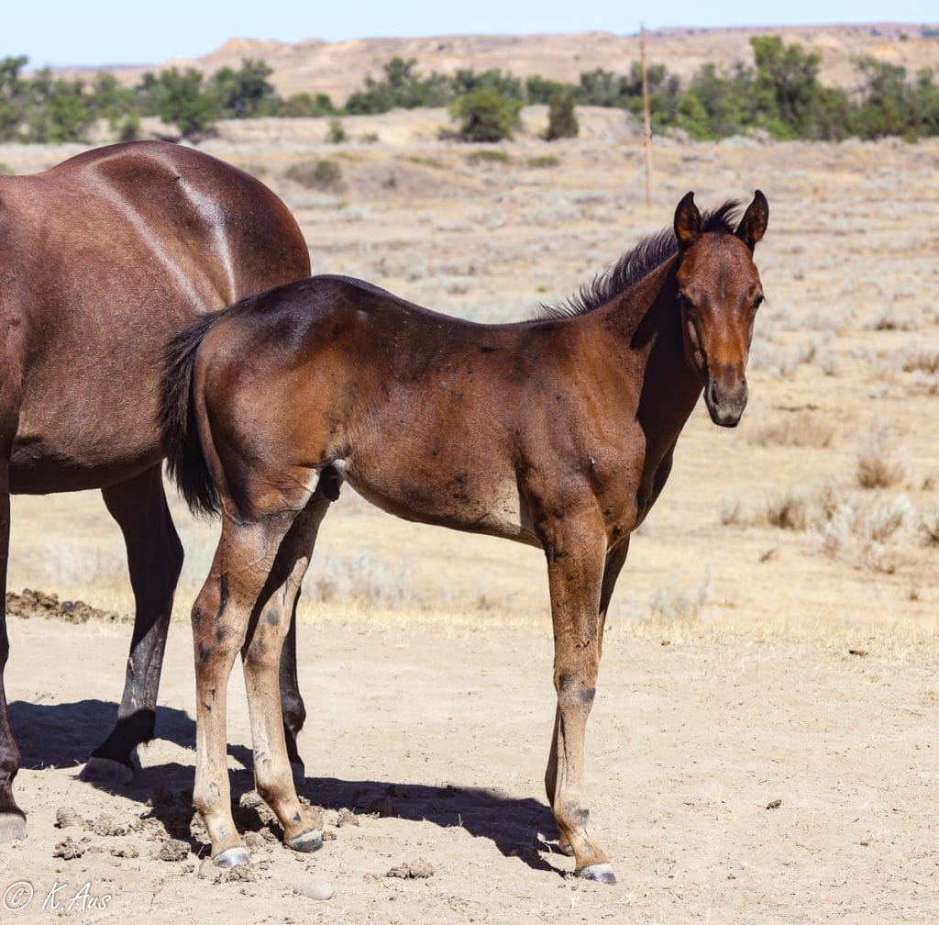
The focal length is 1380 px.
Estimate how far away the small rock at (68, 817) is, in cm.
563.7
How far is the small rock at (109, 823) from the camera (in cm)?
555.9
